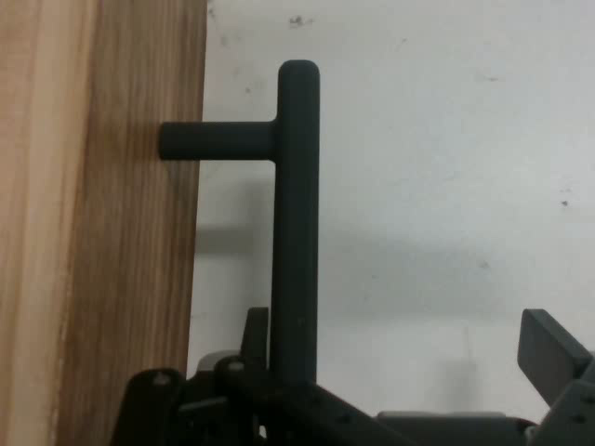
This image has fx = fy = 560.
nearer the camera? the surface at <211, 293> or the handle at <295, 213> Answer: the handle at <295, 213>
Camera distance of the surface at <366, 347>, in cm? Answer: 24.0 centimeters
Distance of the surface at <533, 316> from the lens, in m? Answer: 0.162 meters
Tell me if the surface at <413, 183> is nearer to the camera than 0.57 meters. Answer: yes
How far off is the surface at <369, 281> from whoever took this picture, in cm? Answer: 24.6 centimeters
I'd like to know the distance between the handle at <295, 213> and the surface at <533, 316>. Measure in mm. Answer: 74 millimeters
